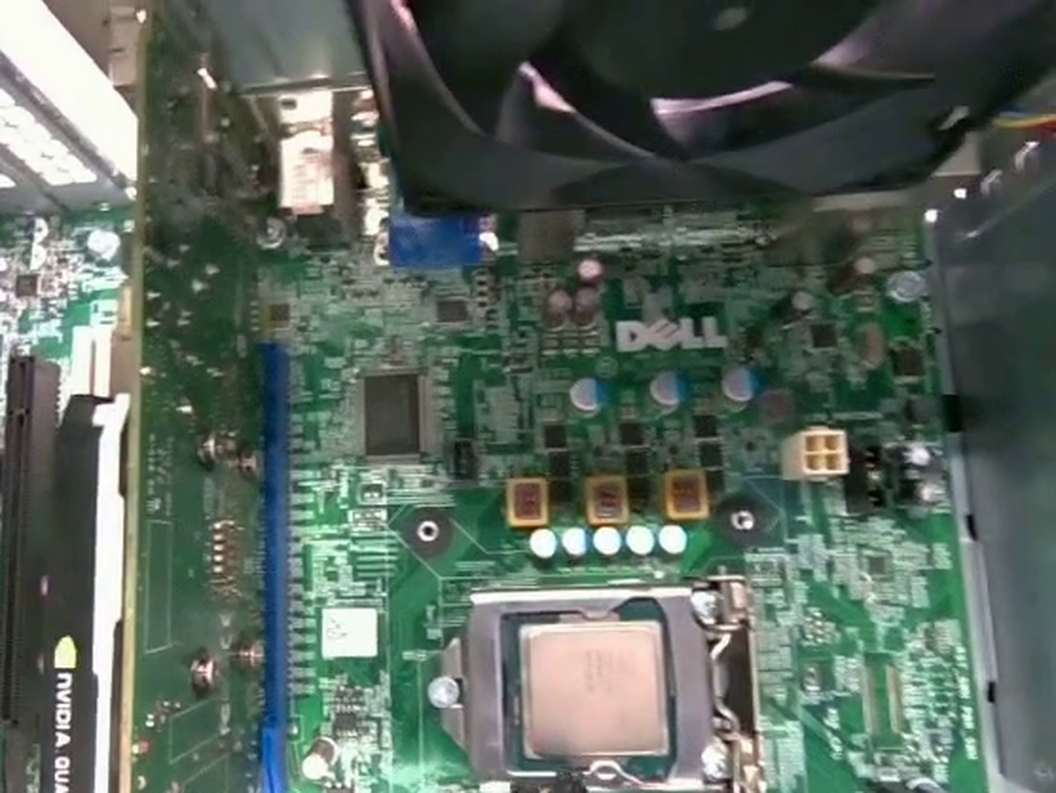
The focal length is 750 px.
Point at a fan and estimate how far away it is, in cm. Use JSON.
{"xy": [518, 103], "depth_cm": 11.5}
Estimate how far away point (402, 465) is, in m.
0.18
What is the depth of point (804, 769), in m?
0.17
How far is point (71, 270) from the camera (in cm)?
18.9
